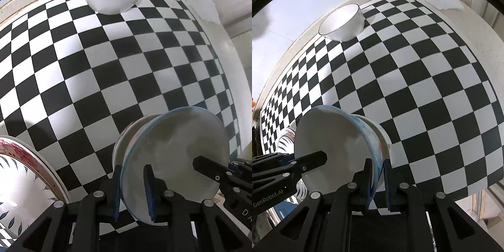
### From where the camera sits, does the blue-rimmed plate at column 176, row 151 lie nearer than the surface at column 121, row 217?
yes

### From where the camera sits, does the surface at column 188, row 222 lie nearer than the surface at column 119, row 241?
yes

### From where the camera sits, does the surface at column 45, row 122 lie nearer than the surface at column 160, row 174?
no

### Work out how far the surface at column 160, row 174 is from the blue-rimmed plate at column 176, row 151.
Approximately 1.3in.

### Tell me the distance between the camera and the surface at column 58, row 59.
Depth: 6.6in.

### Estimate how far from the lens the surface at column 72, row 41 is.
6.7in.

